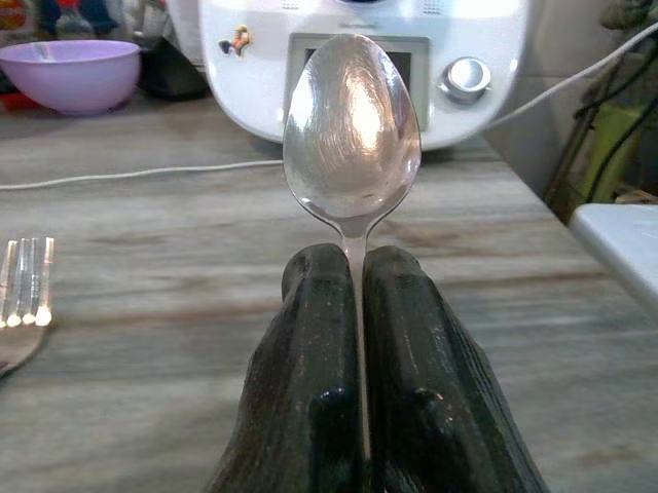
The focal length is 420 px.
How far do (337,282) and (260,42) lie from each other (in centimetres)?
34.0

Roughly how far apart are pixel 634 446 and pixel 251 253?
19.6 centimetres

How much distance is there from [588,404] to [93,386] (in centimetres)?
19.8

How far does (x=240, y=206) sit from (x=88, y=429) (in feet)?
0.565

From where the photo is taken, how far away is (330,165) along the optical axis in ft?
0.397

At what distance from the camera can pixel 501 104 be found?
0.342 meters

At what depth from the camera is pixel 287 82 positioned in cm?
35.3

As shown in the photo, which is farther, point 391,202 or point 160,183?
point 160,183

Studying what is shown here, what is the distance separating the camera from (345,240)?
121 mm

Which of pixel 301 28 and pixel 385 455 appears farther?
pixel 301 28

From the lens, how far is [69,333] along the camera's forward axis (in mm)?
191

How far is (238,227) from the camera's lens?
271 millimetres

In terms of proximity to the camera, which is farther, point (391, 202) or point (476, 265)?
point (476, 265)

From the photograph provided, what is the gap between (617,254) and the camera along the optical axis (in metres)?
0.275

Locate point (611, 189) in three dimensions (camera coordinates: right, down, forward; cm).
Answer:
(39.4, -7.0, 57.9)

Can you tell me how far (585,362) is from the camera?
18.3cm

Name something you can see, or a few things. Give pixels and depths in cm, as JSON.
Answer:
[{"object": "spoon", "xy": [353, 128], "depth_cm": 12.0}]

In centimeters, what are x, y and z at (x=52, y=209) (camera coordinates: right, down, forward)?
(-19.1, -2.1, 28.8)
